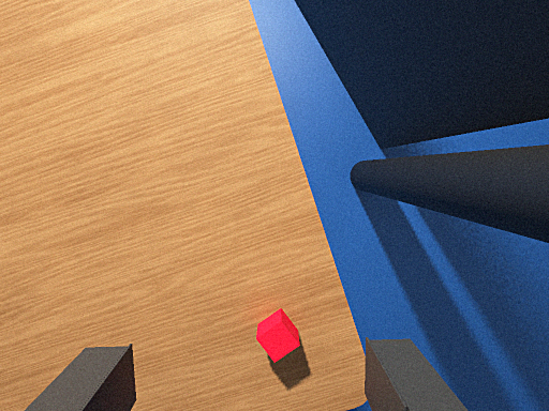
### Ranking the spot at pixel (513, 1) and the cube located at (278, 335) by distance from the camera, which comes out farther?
It's the spot at pixel (513, 1).

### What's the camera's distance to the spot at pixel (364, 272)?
The depth is 100.9 cm.

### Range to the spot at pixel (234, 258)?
Depth: 21.5 cm.

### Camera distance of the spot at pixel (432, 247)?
Close to 99.6 cm.

